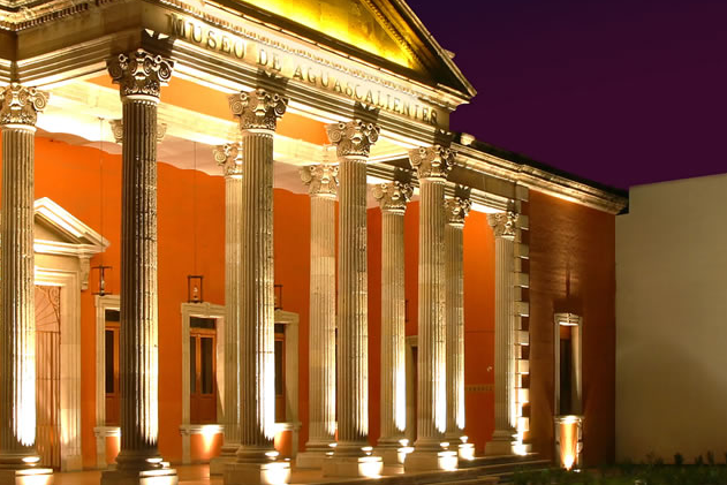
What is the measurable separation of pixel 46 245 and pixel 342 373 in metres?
6.09

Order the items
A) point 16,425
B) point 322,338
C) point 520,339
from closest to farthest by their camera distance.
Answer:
point 16,425 → point 322,338 → point 520,339

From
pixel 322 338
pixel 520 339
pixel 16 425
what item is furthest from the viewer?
pixel 520 339

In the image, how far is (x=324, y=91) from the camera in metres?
20.9

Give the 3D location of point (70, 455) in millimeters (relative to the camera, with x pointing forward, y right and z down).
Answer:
(22712, -5585, 4067)

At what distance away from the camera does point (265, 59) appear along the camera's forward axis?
64.3 ft

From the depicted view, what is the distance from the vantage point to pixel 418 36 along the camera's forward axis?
23.1m

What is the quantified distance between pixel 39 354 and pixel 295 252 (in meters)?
7.72

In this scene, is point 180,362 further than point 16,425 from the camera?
Yes

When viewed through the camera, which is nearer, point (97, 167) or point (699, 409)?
point (97, 167)

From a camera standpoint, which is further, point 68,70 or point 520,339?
point 520,339

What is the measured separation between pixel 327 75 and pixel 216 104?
204cm

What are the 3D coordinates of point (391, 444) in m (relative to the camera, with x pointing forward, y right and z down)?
(23.15, 0.53, 3.90)

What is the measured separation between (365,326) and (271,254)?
3.31 m

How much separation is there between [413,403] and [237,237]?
10478mm

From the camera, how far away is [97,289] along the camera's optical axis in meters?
23.7

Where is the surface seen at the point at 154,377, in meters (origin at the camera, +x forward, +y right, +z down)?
(17.08, -2.99, 1.93)

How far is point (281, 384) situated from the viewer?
1112 inches

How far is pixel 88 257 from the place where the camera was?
2336cm

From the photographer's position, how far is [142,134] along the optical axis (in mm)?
17233

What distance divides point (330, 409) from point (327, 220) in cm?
372

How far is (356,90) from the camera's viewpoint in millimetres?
21772

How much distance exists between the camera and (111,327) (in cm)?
2423
